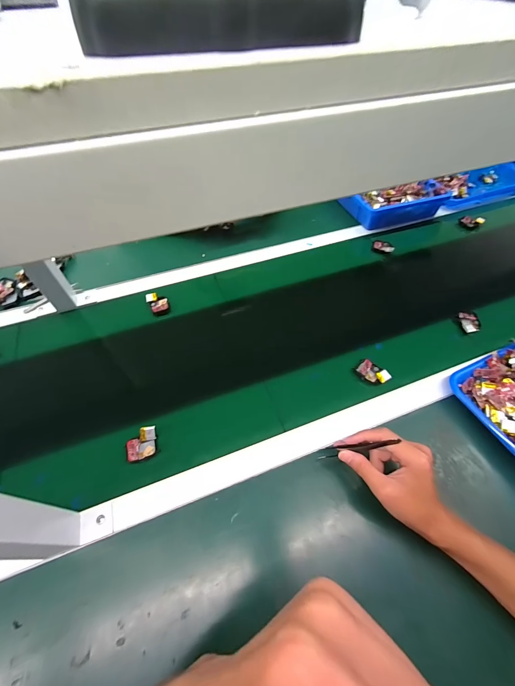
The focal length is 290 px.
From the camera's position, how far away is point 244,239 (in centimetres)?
76.8

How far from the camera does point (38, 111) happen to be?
0.308 ft

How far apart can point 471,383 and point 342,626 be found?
0.499 m

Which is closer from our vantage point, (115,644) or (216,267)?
(115,644)

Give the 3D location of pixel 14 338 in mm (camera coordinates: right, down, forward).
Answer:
(-470, -8, 557)

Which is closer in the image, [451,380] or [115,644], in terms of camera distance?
[115,644]

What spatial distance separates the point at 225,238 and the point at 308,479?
0.612 m

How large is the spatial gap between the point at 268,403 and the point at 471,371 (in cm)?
33.5

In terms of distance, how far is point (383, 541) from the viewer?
1.168 feet

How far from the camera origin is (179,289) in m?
0.615

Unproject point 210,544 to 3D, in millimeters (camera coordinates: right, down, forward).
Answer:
(-59, 252, 360)

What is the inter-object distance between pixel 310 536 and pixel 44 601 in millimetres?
319

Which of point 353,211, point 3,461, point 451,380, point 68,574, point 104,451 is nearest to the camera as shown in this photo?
point 68,574

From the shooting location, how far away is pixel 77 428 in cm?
68.5

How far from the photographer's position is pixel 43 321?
59.0cm

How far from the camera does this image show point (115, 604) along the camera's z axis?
328mm

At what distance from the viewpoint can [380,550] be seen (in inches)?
13.91

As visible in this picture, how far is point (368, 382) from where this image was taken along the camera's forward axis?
0.494 meters

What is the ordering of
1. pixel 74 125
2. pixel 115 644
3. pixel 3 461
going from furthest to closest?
pixel 3 461, pixel 115 644, pixel 74 125

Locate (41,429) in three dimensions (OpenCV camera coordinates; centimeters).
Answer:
(-45.6, 18.4, 60.8)

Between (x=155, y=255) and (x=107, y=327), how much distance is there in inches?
8.29

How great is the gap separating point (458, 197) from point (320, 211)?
0.414 m

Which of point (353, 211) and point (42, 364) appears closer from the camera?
point (42, 364)
